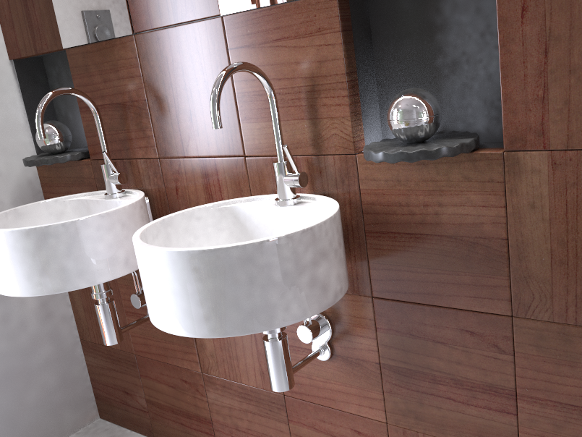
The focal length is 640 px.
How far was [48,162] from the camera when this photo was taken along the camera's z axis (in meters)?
1.93

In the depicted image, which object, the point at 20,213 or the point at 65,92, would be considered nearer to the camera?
the point at 65,92

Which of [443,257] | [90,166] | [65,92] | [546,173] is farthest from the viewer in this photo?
[90,166]

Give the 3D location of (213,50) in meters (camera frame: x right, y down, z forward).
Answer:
(-0.18, -0.39, 1.50)

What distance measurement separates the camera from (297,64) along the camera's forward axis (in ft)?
4.46

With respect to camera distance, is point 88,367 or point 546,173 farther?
point 88,367

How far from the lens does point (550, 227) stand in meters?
1.10

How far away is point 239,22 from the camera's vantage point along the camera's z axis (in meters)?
1.43

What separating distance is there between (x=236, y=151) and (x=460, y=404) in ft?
2.52

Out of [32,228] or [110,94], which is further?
[110,94]

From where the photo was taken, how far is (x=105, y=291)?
1.78 meters

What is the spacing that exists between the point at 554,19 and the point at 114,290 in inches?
60.1

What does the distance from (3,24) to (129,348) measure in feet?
3.53

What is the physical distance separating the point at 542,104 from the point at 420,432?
77cm

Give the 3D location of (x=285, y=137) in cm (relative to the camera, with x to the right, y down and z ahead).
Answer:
(-1, -18, 143)

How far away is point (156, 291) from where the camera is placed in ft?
3.90

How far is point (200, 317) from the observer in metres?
1.14

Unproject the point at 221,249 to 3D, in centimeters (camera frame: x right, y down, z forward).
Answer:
(-12, 5, 110)

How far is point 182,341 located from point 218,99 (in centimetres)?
90

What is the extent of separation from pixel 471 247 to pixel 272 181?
0.50m

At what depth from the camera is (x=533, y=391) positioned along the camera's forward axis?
1210mm

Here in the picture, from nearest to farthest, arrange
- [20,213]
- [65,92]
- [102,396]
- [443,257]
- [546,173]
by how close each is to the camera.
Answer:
[546,173] → [443,257] → [65,92] → [20,213] → [102,396]

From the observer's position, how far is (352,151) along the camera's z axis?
52.4 inches
